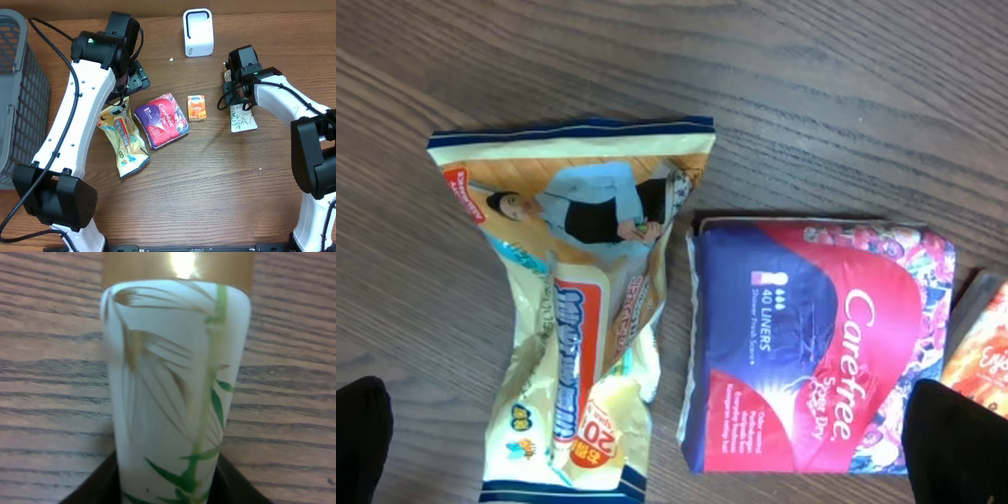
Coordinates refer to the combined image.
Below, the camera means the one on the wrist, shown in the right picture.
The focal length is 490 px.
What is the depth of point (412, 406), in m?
0.310
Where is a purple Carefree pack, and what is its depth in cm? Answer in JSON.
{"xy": [817, 345], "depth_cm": 22.7}
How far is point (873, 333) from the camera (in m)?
0.230
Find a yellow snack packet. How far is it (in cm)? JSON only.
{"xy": [578, 308], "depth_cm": 20.9}
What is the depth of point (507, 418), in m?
0.261
